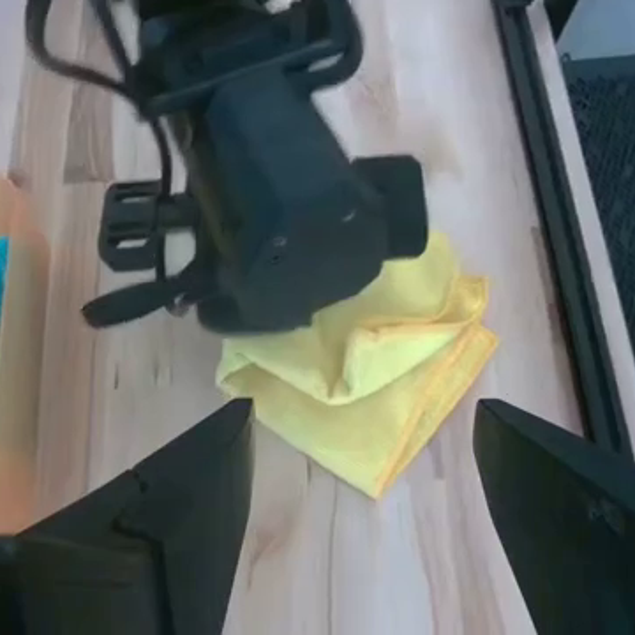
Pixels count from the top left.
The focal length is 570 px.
Would a 40 cm advance of the TCP along its approach vector fall short of the yellow towel near [357, 381]? Answer: nope
